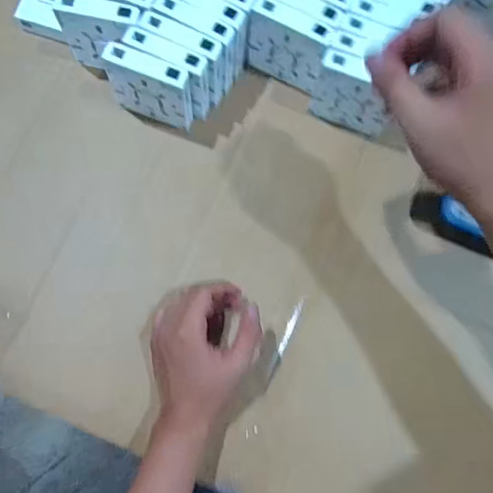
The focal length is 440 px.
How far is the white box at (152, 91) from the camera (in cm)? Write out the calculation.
Edge pixels: (102, 64), (191, 100)
Physical span ~ 10.2 cm
Span in pixels = sqrt((191 - 102)**2 + (100 - 64)**2) = 96 px
Distance from the camera = focal length * physical span / span in pixels = 440 * 10.2 / 96 = 46.8 cm
